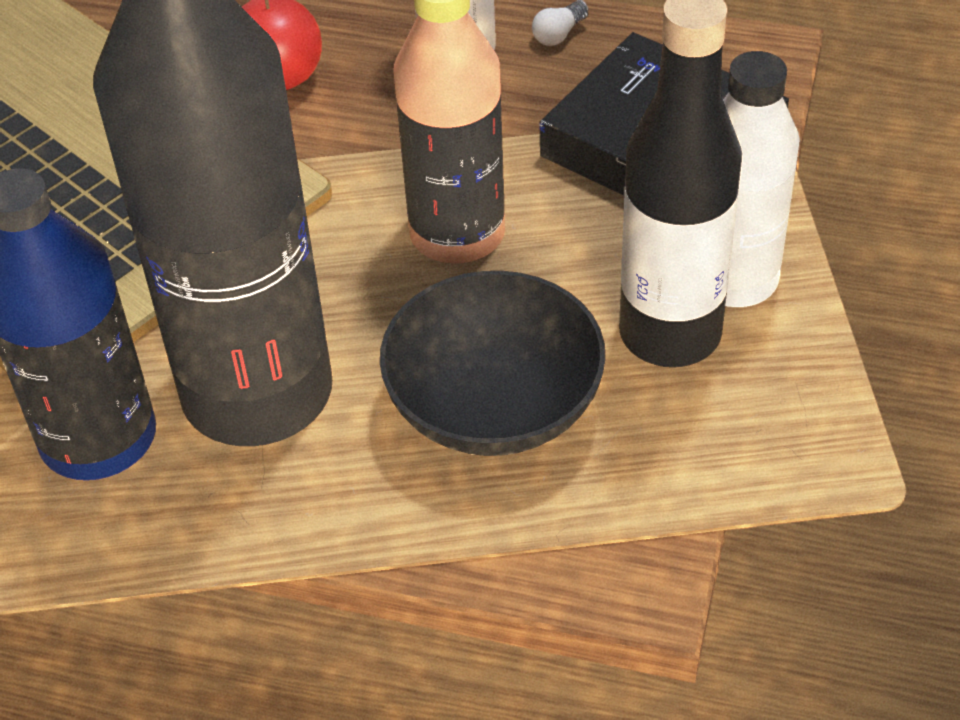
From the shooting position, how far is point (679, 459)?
0.913 meters

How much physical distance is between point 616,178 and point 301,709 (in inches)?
33.91

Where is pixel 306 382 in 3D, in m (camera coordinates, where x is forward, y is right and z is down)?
(0.914, -0.095, 0.012)

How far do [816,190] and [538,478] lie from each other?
1352 mm

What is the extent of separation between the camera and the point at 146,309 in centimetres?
98.3

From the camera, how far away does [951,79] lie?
2297 mm

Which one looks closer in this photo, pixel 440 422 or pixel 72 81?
pixel 440 422

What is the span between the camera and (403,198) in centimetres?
105.2

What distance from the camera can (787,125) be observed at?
0.898 m

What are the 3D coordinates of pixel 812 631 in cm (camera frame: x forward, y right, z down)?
(174.7, 34.7, 28.4)

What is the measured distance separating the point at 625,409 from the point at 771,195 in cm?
14.3

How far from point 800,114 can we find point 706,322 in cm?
22.8

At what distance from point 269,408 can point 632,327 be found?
0.209m

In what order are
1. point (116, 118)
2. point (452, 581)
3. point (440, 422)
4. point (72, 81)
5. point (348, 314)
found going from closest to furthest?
point (116, 118) → point (452, 581) → point (440, 422) → point (348, 314) → point (72, 81)

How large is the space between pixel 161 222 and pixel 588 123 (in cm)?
33.9

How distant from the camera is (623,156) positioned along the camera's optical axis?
1025mm

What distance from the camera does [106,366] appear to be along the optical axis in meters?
0.863

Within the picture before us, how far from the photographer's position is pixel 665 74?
0.820 meters

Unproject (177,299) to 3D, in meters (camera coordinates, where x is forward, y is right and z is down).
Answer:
(0.844, -0.153, -0.031)

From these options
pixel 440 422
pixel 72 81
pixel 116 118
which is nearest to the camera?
pixel 116 118

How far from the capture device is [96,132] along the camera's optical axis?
1085mm

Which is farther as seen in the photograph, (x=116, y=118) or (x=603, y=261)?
(x=603, y=261)
